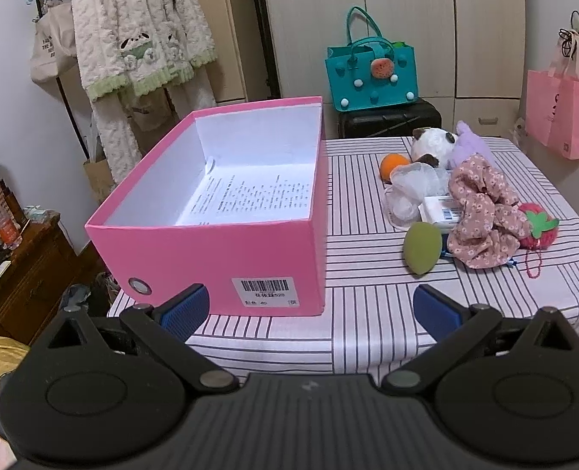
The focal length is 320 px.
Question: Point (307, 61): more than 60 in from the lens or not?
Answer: no

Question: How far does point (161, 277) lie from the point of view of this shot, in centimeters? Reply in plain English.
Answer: In camera coordinates, point (161, 277) has a depth of 26.3 cm.

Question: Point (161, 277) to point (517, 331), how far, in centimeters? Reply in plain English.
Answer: The 3D distance between point (161, 277) and point (517, 331) comes to 26.1 cm.

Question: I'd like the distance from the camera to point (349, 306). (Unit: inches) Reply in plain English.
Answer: Along the camera's viewing axis, point (349, 306) is 11.0 in out.

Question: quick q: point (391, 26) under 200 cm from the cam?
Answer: yes

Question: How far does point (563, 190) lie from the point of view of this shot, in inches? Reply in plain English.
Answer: In camera coordinates, point (563, 190) has a depth of 32.3 in.

